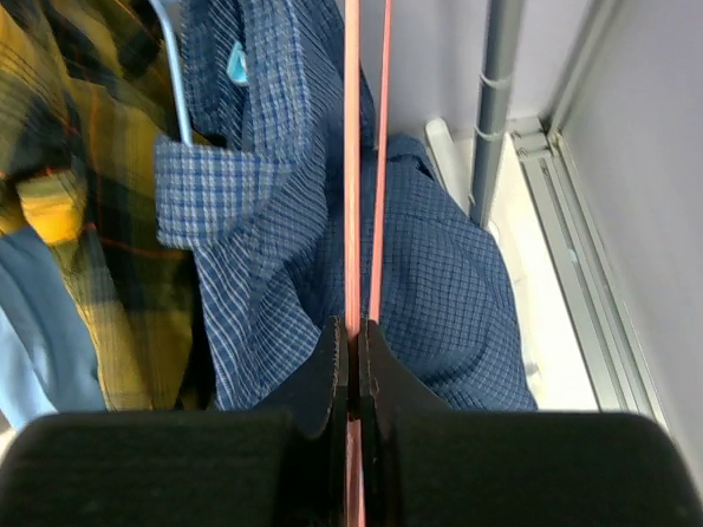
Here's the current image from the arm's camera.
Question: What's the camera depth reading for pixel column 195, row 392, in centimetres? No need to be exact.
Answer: Its depth is about 29 cm.

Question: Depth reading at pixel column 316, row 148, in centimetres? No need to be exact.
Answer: Around 36 cm.

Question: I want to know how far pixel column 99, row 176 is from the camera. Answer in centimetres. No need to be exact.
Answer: It's about 25 cm away.

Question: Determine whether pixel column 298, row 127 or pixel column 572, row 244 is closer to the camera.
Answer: Going with pixel column 298, row 127.

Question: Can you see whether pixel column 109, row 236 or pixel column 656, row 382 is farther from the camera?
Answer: Pixel column 656, row 382.

